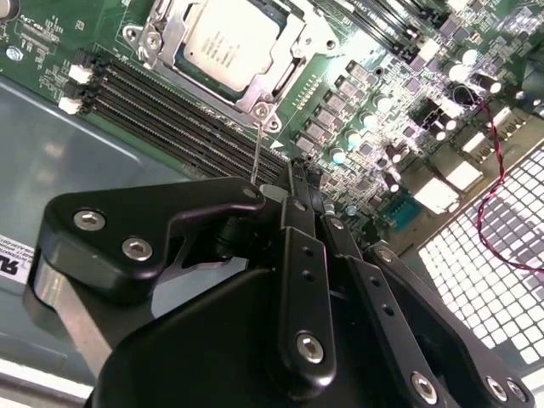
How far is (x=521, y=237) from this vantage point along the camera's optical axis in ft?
0.532

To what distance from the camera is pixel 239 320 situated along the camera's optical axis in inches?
2.88

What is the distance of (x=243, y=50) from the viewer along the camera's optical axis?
18.0 cm

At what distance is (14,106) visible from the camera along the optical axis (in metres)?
0.187

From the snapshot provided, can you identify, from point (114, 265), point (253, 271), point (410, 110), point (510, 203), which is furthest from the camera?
point (410, 110)

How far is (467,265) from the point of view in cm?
18.0

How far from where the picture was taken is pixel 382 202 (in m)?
0.240

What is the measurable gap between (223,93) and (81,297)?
0.508ft

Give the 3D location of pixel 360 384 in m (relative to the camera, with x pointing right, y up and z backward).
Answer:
(0.019, -0.039, -0.071)

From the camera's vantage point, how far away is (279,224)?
110mm

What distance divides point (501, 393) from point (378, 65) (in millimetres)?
166

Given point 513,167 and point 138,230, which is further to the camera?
point 513,167

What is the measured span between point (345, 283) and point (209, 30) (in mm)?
147

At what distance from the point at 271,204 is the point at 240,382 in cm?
7.1

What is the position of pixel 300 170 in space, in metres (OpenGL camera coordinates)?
(0.014, 0.015, -0.158)

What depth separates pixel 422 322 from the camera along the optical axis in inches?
4.00

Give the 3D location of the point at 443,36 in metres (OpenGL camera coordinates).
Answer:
(0.086, 0.083, -0.166)

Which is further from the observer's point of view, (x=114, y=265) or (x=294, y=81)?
(x=294, y=81)

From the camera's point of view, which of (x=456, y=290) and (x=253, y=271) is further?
(x=456, y=290)

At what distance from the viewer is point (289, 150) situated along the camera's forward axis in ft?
0.719

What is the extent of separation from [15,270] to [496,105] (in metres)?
0.249

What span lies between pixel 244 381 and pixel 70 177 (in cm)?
15.6

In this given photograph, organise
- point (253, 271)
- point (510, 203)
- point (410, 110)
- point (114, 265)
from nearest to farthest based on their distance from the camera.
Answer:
point (114, 265) → point (253, 271) → point (510, 203) → point (410, 110)
